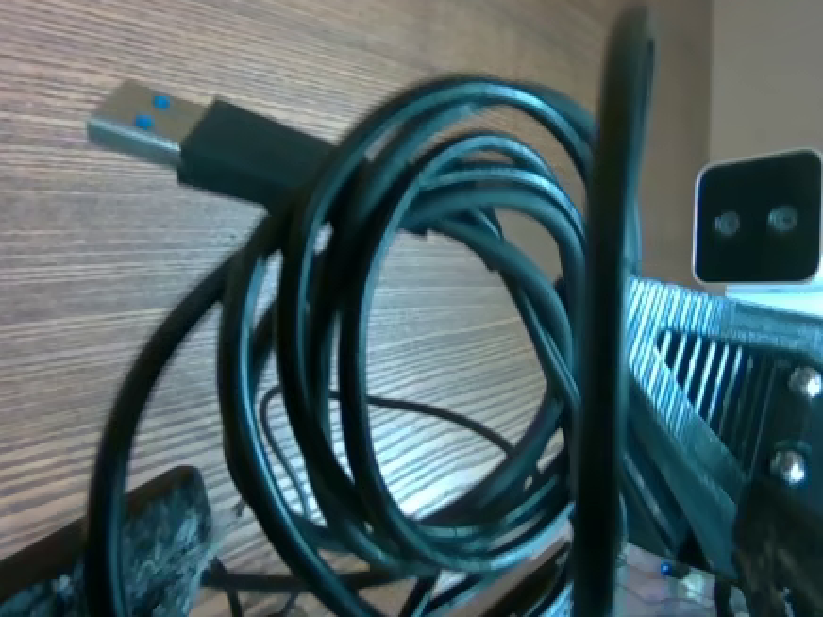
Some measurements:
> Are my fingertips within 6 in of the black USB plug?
yep
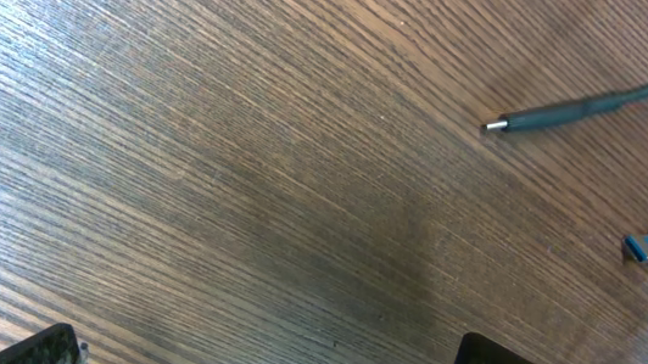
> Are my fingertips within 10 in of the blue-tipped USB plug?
yep
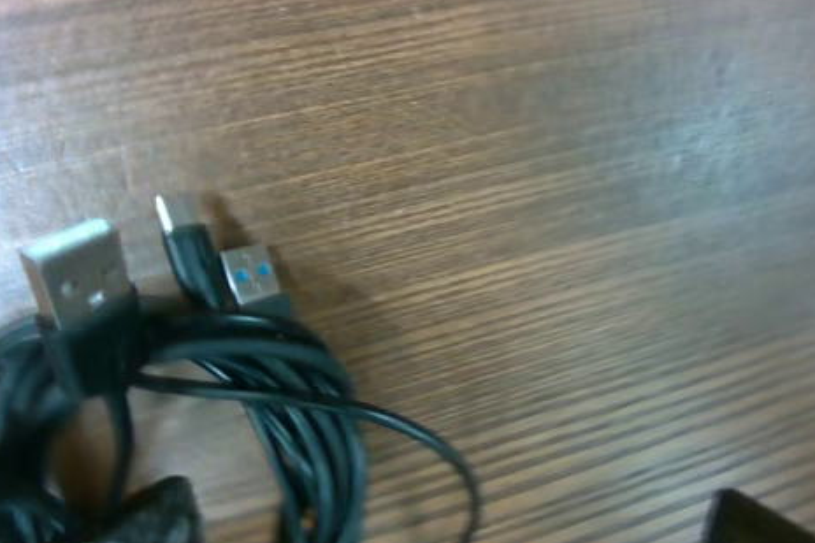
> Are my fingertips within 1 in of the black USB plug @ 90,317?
nope
